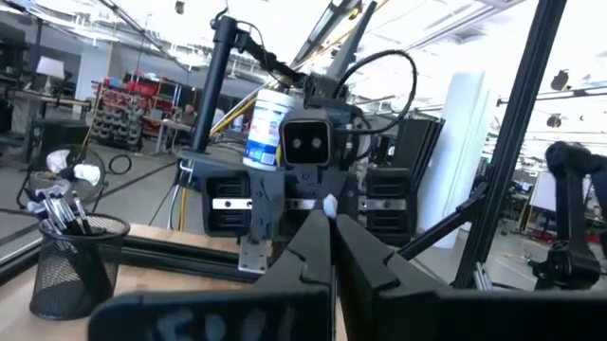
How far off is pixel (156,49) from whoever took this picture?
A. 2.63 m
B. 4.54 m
B
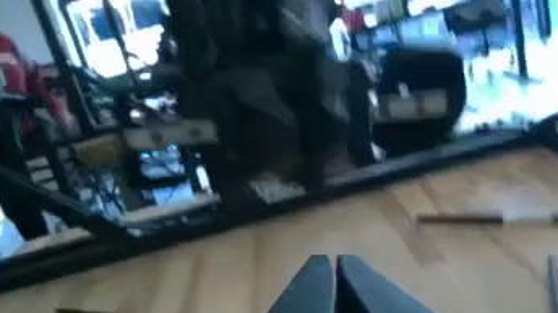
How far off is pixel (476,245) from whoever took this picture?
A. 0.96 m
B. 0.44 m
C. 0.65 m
B
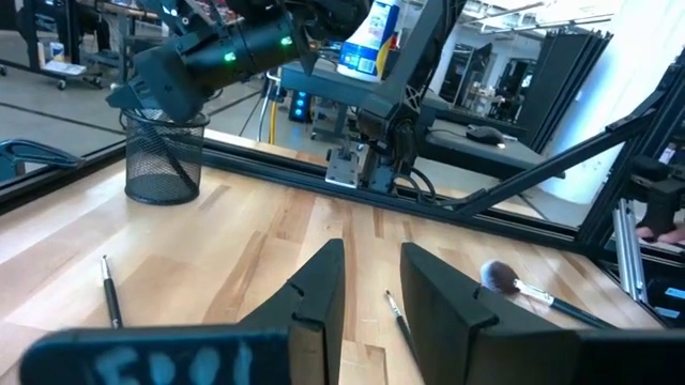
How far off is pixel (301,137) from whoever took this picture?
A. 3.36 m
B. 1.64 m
A
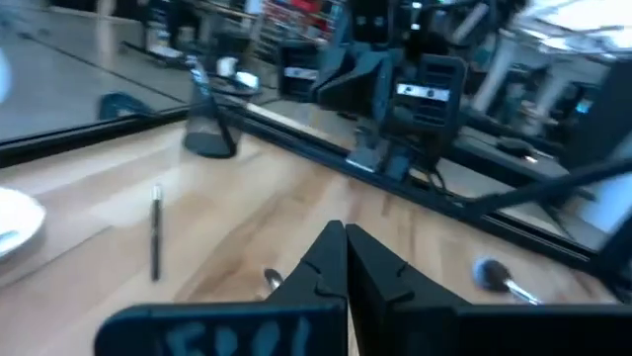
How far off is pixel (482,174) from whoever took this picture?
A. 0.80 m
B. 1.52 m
A
